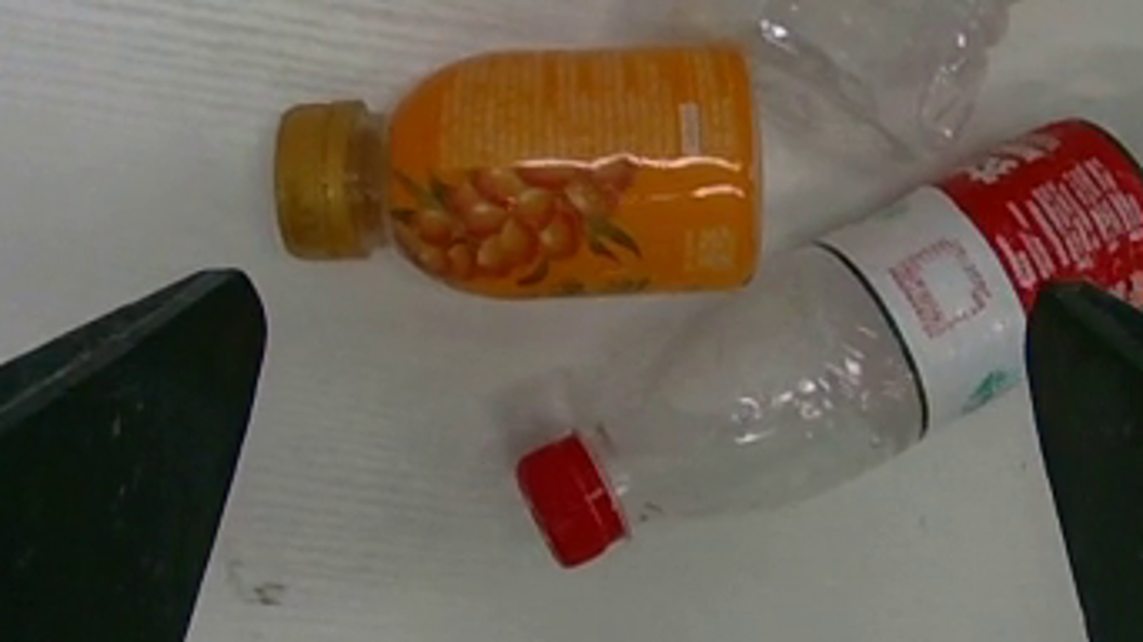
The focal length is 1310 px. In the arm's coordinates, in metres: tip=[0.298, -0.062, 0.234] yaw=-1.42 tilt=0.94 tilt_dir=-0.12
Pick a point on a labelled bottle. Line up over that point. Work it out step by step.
Labelled bottle: pixel (529, 172)
Spot straight below the gripper: (425, 227)
Error right in the image: about 0.022 m
Error up in the image: about 0.014 m
Image right, in the arm's axes = (cos(yaw), sin(yaw)) = (cos(-1.42), sin(-1.42)) = (0.150, -0.989)
Image up, in the arm's axes = (-sin(yaw), cos(yaw)) = (0.989, 0.150)
Move = error right * image right + error up * image up = 0.022 * (0.150, -0.989) + 0.014 * (0.989, 0.150) = (0.017, -0.020) m
Goal = tip + move = (0.298, -0.062) + (0.017, -0.020) = (0.315, -0.082) m
Distance to move = sqrt(0.017^2 + (-0.020)^2) = 0.026 m
Already lined up (within 0.02 m)? 0.026 >= 0.02, so no
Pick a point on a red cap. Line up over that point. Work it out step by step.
Red cap: pixel (566, 496)
Spot straight below the gripper: (425, 227)
Error right in the image: about 0.037 m
Error up in the image: about -0.068 m
Image right, in the arm's axes = (cos(yaw), sin(yaw)) = (cos(-1.42), sin(-1.42)) = (0.150, -0.989)
Image up, in the arm's axes = (-sin(yaw), cos(yaw)) = (0.989, 0.150)
Move = error right * image right + error up * image up = 0.037 * (0.150, -0.989) + (-0.068) * (0.989, 0.150) = (-0.062, -0.047) m
Goal = tip + move = (0.298, -0.062) + (-0.062, -0.047) = (0.236, -0.109) m
Distance to move = sqrt((-0.062)^2 + (-0.047)^2) = 0.078 m
Already lined up (within 0.02 m)? 0.078 >= 0.02, so no
